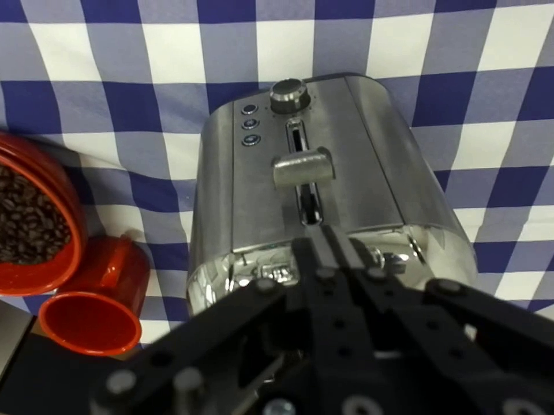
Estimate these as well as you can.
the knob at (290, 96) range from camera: 11 inches.
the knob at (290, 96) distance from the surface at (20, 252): 11 inches.
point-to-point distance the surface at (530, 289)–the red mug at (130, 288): 16 inches.
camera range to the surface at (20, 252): 15 inches.
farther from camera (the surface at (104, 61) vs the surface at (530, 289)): The surface at (530, 289).
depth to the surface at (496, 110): 13 inches.
